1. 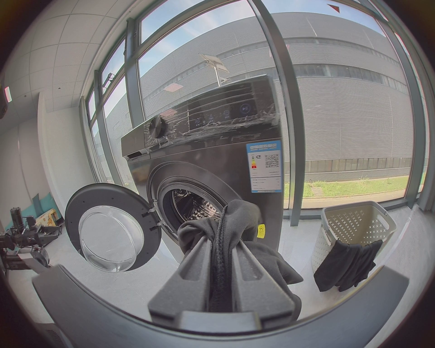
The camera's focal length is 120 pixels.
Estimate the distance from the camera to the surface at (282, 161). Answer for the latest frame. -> 0.213 m
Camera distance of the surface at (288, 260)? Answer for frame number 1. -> 0.552 m
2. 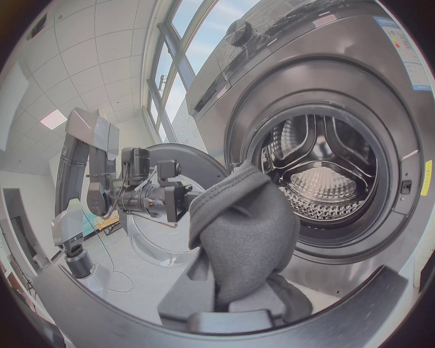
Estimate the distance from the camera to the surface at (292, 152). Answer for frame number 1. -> 0.666 m
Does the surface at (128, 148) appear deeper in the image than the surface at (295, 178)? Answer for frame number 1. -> nope
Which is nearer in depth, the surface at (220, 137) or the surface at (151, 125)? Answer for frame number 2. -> the surface at (220, 137)
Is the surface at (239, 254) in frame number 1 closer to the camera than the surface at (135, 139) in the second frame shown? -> yep
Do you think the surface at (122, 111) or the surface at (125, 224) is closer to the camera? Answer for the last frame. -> the surface at (125, 224)
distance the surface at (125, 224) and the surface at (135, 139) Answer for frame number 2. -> 4.130 m
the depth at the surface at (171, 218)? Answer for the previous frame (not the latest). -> 0.497 m
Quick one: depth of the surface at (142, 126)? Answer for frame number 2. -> 3.512 m
